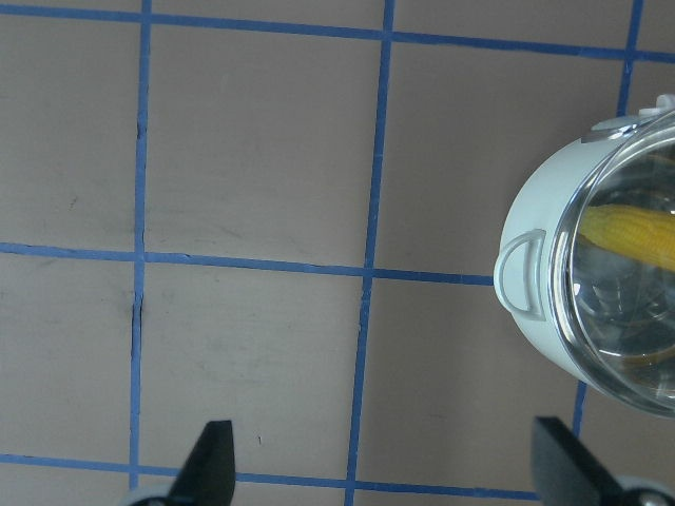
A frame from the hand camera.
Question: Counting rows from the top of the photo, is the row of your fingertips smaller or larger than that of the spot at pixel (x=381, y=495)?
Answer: Smaller.

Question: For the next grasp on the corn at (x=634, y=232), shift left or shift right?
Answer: Right.

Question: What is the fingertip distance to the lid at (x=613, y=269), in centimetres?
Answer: Around 39.4 centimetres.

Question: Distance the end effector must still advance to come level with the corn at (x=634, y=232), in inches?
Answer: Around 10.1 inches.

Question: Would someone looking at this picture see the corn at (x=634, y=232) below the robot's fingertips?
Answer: No.

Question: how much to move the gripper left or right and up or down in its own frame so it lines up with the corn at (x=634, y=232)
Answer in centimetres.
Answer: 23.6 centimetres right, 5.0 centimetres up.

